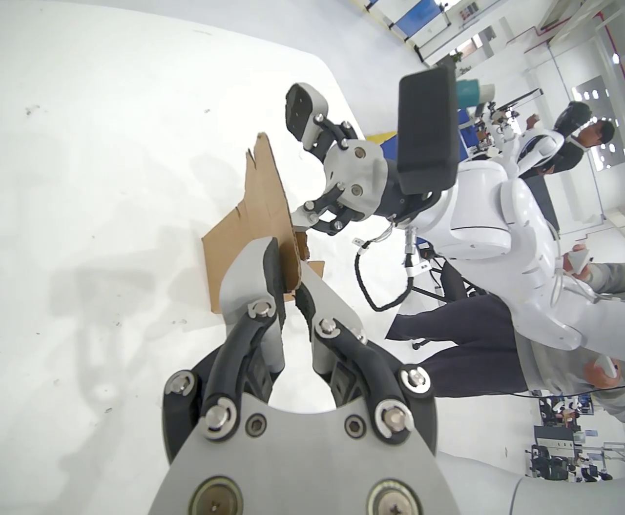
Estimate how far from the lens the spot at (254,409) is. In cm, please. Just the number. 6.1
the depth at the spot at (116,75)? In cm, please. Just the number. 22.4
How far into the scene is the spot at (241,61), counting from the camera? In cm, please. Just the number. 36.1
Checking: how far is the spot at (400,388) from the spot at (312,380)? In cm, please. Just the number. 25.9
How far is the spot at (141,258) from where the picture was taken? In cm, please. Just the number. 20.6
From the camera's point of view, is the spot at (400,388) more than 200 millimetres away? no
